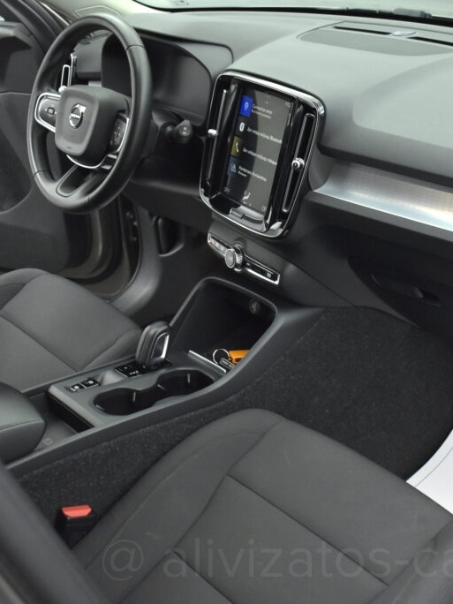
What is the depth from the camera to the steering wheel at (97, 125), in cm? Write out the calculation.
Edge pixels: (87, 15), (86, 212)
Actual span parallel to the image plane: about 37.5 cm
Span in the image = sqrt((87 - 86)^2 + (212 - 15)^2) = 197 px
Focal length: about 830 px
Depth = focal length * actual span / span in the image = 830 * 37.5 / 197 = 158.0 cm
